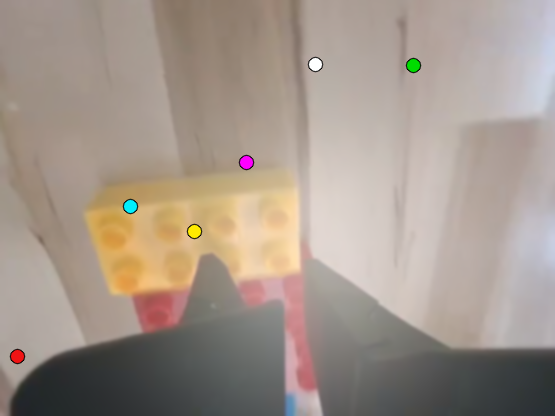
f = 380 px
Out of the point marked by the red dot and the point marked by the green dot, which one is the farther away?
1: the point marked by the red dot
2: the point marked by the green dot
1
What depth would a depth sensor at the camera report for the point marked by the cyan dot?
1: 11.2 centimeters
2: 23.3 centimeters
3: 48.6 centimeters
1
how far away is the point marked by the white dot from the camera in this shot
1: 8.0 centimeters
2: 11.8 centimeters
2
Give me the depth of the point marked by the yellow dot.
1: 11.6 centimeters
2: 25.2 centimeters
1
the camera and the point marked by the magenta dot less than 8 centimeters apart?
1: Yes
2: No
2
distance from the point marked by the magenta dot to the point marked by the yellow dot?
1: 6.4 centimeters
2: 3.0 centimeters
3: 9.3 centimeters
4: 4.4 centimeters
2
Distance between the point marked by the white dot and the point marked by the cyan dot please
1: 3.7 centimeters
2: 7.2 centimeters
2
